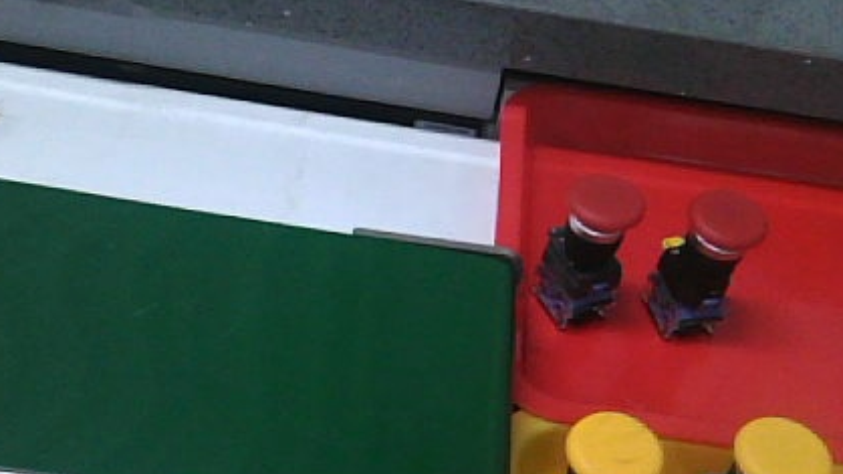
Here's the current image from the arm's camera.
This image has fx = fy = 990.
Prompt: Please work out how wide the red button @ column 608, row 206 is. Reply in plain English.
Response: Roughly 0.035 m.

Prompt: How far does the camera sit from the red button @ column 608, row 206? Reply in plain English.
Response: Its depth is about 0.469 m.

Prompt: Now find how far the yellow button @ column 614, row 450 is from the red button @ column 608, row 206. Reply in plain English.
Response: Estimated: 0.140 m.

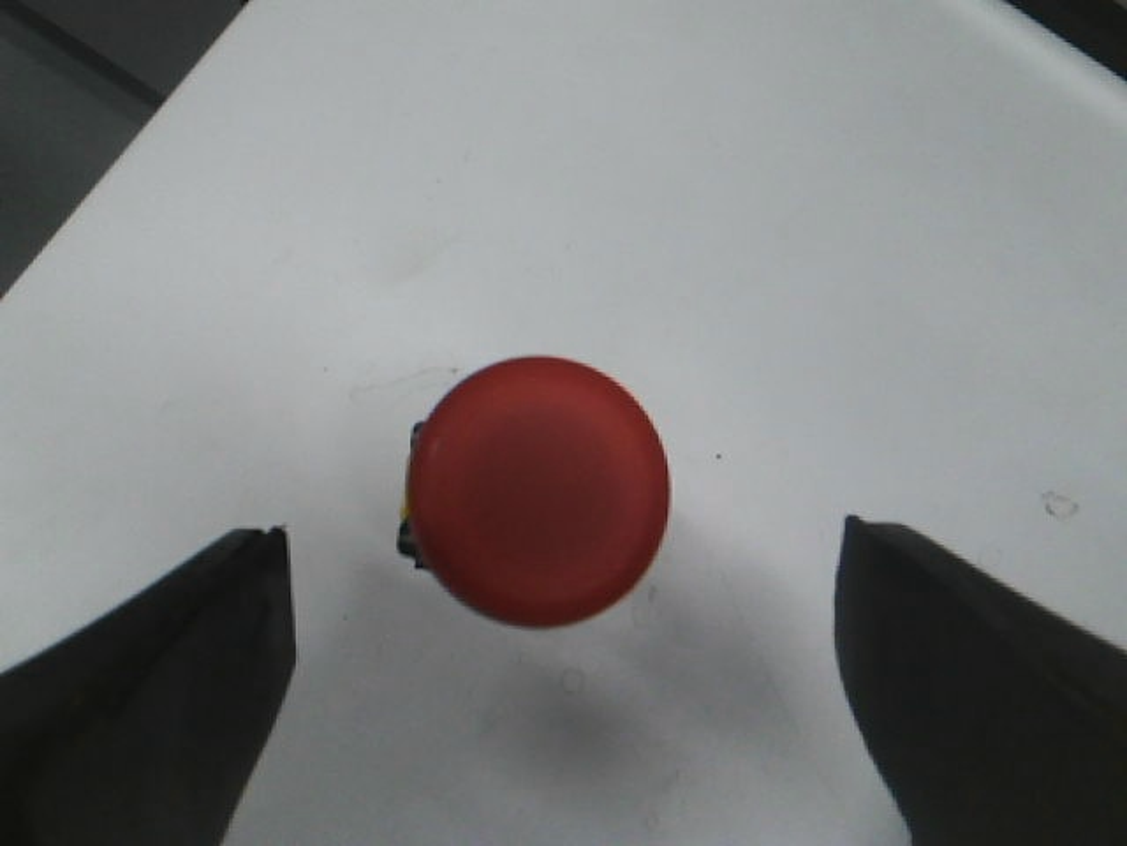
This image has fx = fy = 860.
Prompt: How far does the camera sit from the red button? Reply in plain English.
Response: Its depth is about 0.125 m.

